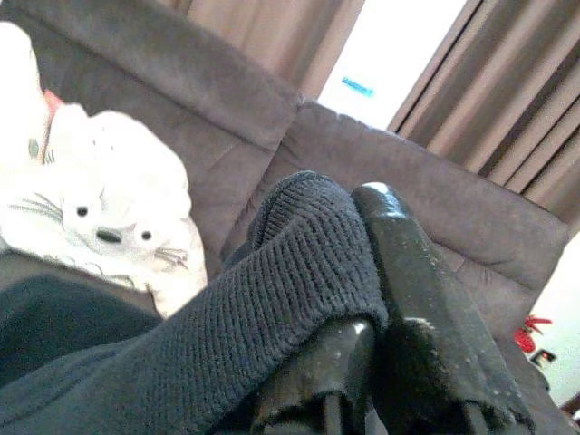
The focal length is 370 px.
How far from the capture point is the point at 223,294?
6.6 centimetres

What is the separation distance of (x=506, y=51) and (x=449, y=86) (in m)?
0.175

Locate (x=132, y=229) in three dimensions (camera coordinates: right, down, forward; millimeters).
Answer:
(-279, 25, 642)

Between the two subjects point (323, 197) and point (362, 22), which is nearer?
point (323, 197)

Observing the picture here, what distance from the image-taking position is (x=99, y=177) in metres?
0.633

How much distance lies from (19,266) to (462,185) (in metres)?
1.024

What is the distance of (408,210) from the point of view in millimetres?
83

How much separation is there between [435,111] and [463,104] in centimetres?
8.4

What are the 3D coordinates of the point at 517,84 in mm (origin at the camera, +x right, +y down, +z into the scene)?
(689, -399, 1102)

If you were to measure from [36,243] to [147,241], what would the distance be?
0.597 feet

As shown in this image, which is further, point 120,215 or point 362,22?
point 362,22

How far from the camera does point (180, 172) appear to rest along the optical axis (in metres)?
0.802

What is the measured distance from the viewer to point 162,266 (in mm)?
684

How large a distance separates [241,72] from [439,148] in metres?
0.677

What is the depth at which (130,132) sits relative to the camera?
774 millimetres

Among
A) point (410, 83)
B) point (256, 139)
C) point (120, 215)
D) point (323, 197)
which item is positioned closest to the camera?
point (323, 197)

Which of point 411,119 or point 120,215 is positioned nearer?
point 120,215

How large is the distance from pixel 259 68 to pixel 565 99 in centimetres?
91.5

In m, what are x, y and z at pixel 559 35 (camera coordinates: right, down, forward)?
(0.772, -0.517, 1.042)

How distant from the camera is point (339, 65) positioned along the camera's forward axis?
47.22 inches

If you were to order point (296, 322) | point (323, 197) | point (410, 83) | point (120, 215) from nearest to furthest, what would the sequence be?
point (296, 322), point (323, 197), point (120, 215), point (410, 83)

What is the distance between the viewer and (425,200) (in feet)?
3.219

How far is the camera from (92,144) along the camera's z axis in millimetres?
737
